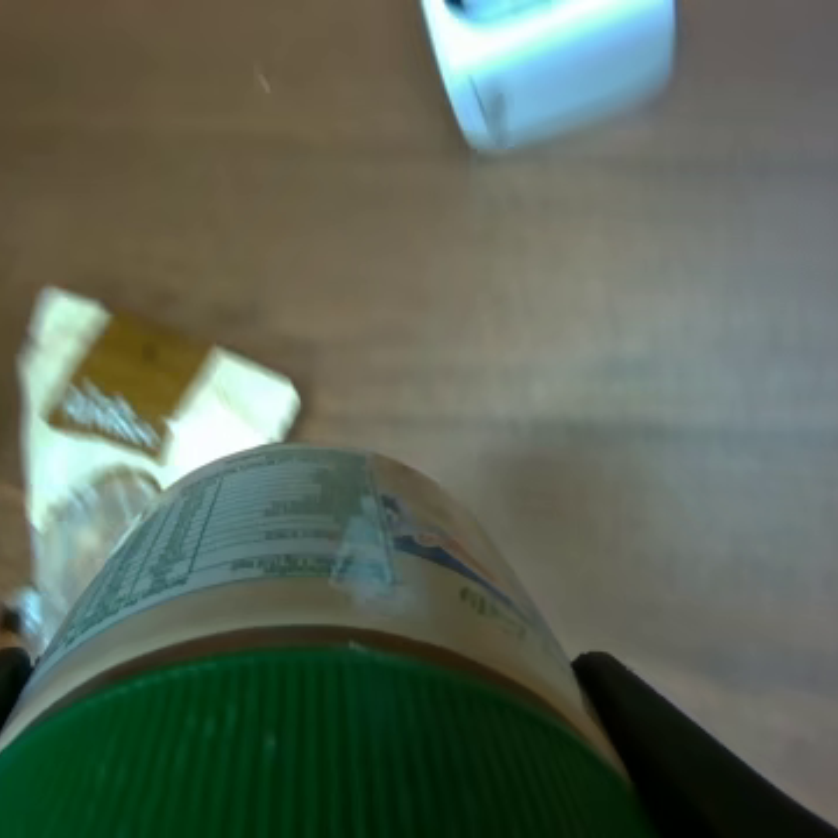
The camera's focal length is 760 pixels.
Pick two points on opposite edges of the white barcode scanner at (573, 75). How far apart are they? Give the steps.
Physical size ≈ 9.8 cm
Endpoints: (443, 75), (669, 75)
Size in the image = 669 − 443 = 226 px
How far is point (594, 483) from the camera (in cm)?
32.2
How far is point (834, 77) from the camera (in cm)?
30.4
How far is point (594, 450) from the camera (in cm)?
32.3
